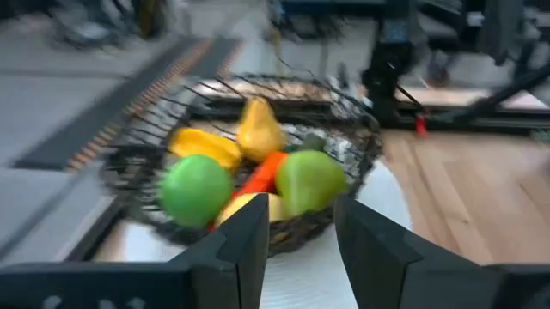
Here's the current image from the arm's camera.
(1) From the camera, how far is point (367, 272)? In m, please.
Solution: 0.076 meters
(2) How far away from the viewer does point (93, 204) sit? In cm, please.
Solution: 35.3 centimeters
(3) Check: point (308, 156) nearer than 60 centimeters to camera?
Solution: yes
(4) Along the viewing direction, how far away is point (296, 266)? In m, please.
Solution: 0.299 meters
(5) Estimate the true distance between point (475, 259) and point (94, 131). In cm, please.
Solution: 231.2 centimeters
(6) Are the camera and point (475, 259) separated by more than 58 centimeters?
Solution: no
